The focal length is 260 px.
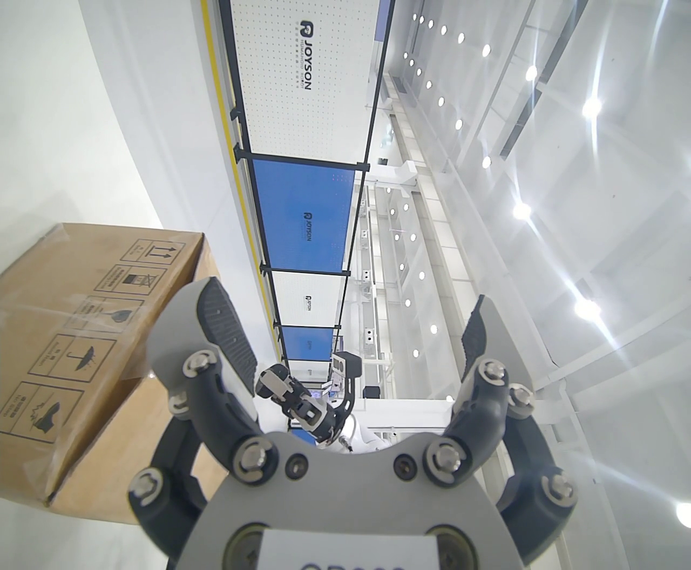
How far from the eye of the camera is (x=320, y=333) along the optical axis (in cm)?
466.3

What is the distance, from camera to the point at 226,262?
2.22 meters

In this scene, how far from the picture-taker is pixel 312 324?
4.41 meters

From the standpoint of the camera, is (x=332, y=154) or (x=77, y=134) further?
(x=332, y=154)

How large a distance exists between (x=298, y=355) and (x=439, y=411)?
12.755ft

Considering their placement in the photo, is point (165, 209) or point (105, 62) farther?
point (165, 209)

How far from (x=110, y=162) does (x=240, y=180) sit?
7.531 ft

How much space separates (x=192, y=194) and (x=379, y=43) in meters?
1.60

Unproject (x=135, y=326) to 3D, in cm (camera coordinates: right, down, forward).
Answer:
(-16.6, 3.2, 19.0)

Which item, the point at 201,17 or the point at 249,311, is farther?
the point at 249,311

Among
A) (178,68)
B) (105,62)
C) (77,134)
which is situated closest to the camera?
(77,134)

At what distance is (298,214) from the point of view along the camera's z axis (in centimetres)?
276.5

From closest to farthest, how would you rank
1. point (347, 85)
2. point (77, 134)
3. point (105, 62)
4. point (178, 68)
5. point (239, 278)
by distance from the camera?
1. point (77, 134)
2. point (105, 62)
3. point (178, 68)
4. point (347, 85)
5. point (239, 278)

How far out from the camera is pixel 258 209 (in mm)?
2696

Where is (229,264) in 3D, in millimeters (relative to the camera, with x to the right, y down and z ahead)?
(-1093, -186, 2270)

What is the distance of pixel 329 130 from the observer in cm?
212.0

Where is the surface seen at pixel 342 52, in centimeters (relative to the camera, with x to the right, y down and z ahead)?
(-7.1, -159.8, 169.6)

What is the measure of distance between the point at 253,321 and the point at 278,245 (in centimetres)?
99.4

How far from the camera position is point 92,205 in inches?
11.92

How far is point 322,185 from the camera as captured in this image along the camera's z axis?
252.0 centimetres

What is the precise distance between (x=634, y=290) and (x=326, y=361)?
5.62m

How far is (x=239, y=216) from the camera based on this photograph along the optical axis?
8.014 feet

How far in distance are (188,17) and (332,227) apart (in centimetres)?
195.1
